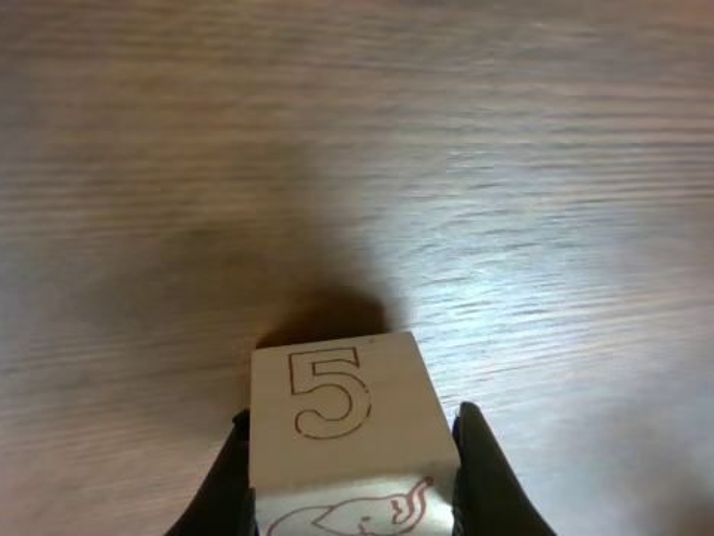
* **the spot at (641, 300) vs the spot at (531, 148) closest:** the spot at (531, 148)
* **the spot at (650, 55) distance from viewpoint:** 0.085 meters
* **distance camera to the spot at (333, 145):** 0.075 meters
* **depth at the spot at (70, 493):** 0.095 meters
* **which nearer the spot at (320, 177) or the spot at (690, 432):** the spot at (320, 177)
